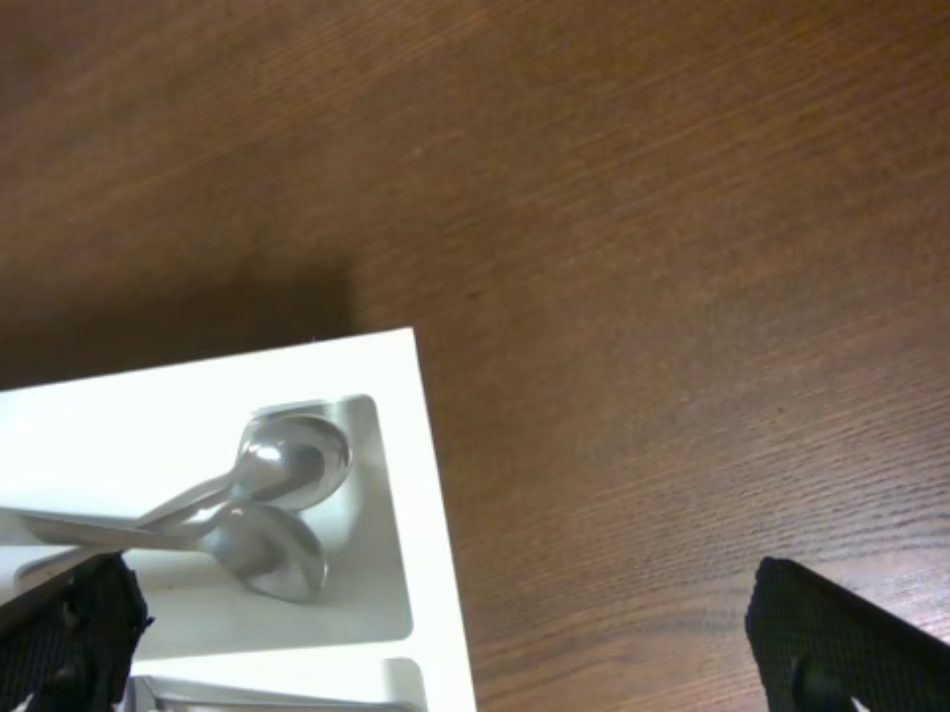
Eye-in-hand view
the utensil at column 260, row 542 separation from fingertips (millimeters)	203
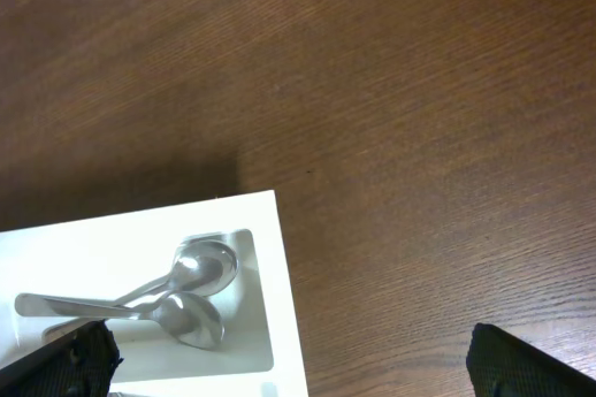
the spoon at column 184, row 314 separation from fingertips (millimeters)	208
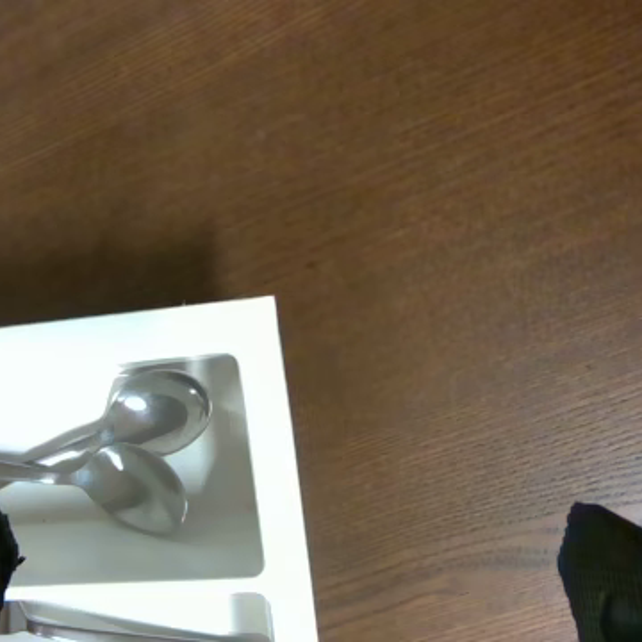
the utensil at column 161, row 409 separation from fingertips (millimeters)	182
